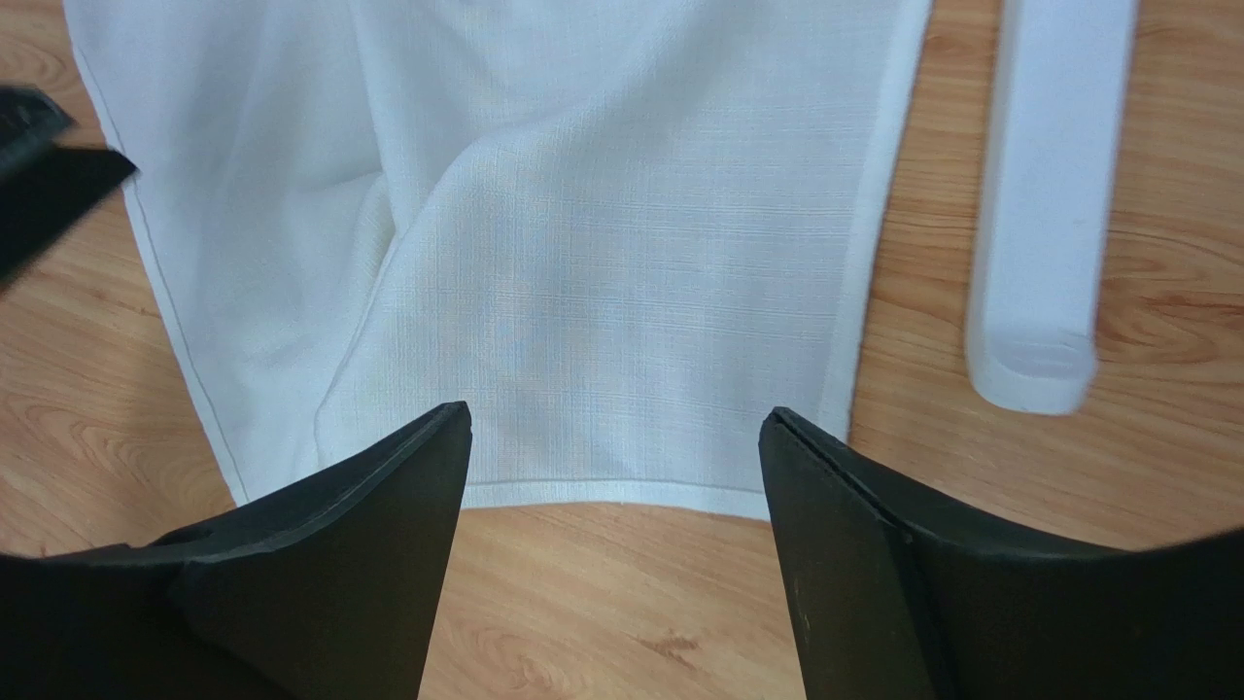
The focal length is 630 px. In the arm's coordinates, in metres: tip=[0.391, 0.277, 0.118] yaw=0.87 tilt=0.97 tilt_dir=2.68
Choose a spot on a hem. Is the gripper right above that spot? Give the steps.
Hem: at (613, 488)
Going straight down, the gripper lands at: (700, 403)
Error right in the image ≈ -0.036 m
Error up in the image ≈ -0.035 m
Image right, in the arm's axes = (cos(yaw), sin(yaw)) = (cos(0.87), sin(0.87)) = (0.645, 0.764)
Image up, in the arm's axes = (-sin(yaw), cos(yaw)) = (-0.764, 0.645)
Move = error right × image right + error up × image up = -0.036 × (0.645, 0.764) + (-0.035) × (-0.764, 0.645) = (0.004, -0.050) m
New position = tip + move = (0.391, 0.277) + (0.004, -0.050) = (0.395, 0.227) m
Length of the move = √(0.004² + (-0.050)²) = 0.050 m
Lined up (within 0.02 m)? 0.050 ≥ 0.02, so no
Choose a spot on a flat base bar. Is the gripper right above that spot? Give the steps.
Flat base bar: at (1045, 219)
Going straight down, the gripper lands at: (700, 403)
Error right in the image ≈ 0.111 m
Error up in the image ≈ 0.057 m
Image right, in the arm's axes = (cos(yaw), sin(yaw)) = (cos(0.87), sin(0.87)) = (0.645, 0.764)
Image up, in the arm's axes = (-sin(yaw), cos(yaw)) = (-0.764, 0.645)
Move = error right × image right + error up × image up = 0.111 × (0.645, 0.764) + 0.057 × (-0.764, 0.645) = (0.028, 0.122) m
New position = tip + move = (0.391, 0.277) + (0.028, 0.122) = (0.419, 0.399) m
Length of the move = √(0.028² + 0.122²) = 0.125 m
Lined up (within 0.02 m)? 0.125 ≥ 0.02, so no
